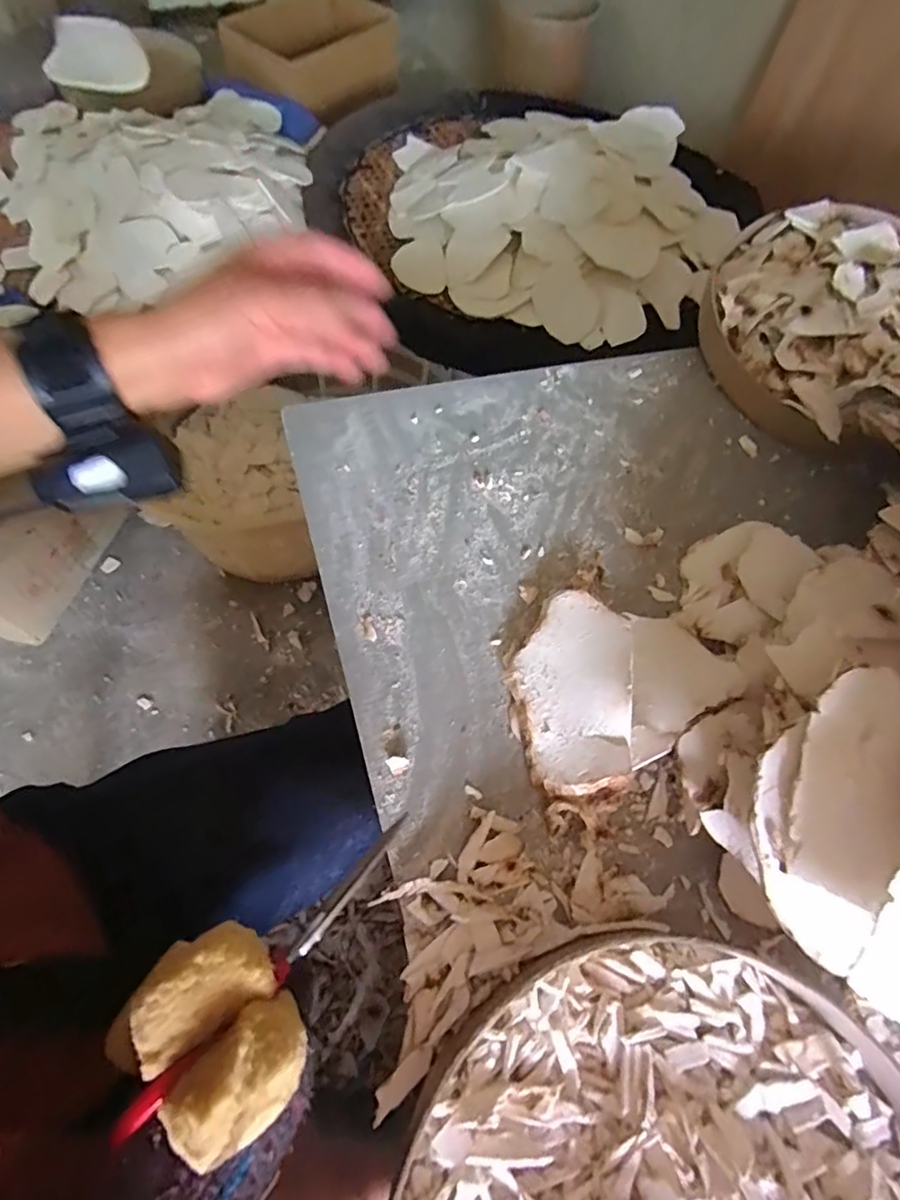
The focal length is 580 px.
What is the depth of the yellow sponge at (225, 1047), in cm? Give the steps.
Opposite edges: (280, 982), (135, 1127)
Real size: about 9.0 cm
Size in the image = sqrt((280 - 135)^2 + (1127 - 982)^2) = 205 px
Distance = focal length * real size / size in the image = 580 * 9.0 / 205 = 25.5 cm
